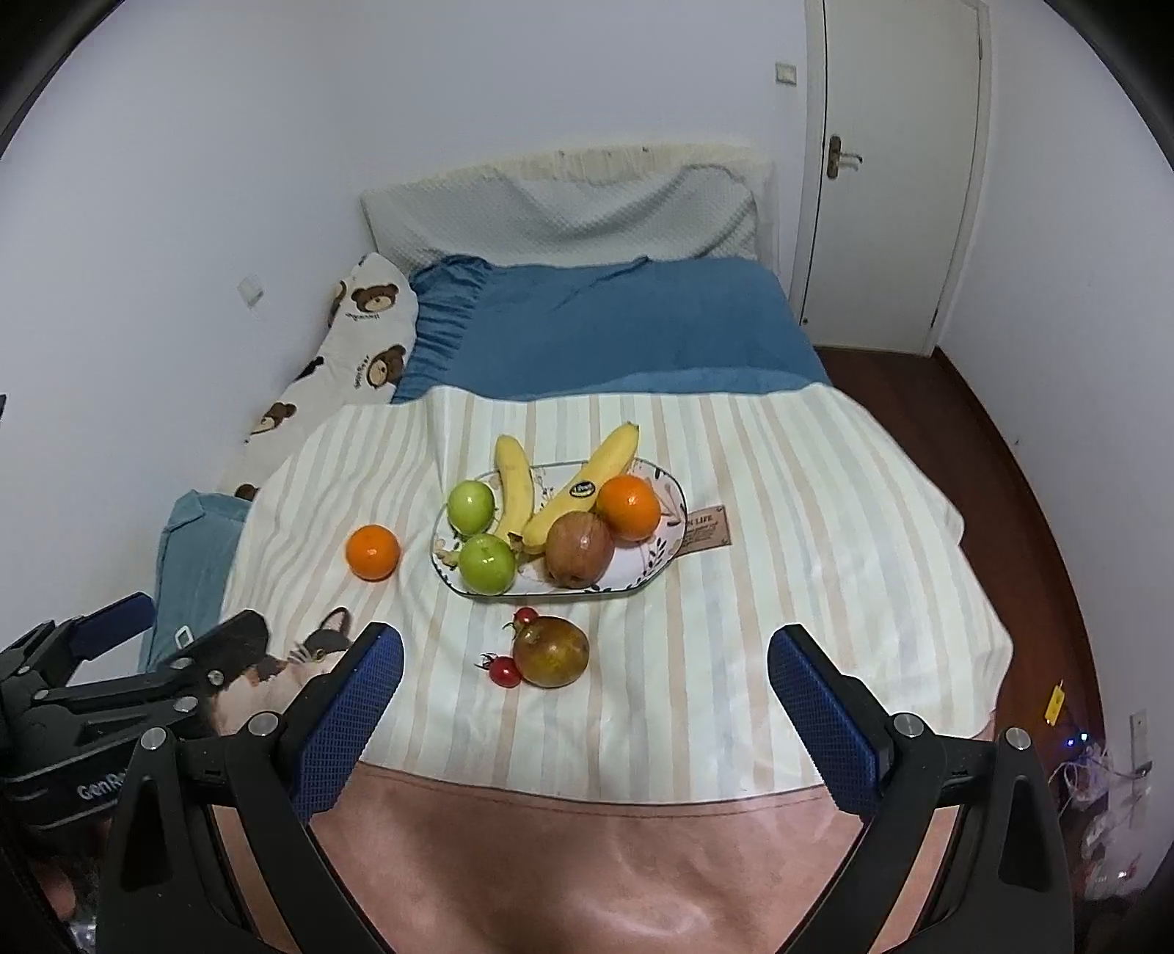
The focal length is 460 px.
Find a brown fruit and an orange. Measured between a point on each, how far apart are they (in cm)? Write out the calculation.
Brown fruit: pixel (578, 549), depth ≈ 38.7 cm
Orange: pixel (628, 508), depth ≈ 40.6 cm
Offset across the image ≈ 5.6 cm
Depth offset = 40.6 - 38.7 = 1.9 cm
Distance = √(offset across the image² + depth offset²) = √(5.6² + 1.9²) = 5.9 cm
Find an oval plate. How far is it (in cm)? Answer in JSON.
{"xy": [665, 489], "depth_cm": 45.4}
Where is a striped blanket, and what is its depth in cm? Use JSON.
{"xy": [808, 529], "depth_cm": 38.2}
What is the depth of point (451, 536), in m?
0.485
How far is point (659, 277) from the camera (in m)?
1.365
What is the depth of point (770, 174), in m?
1.185
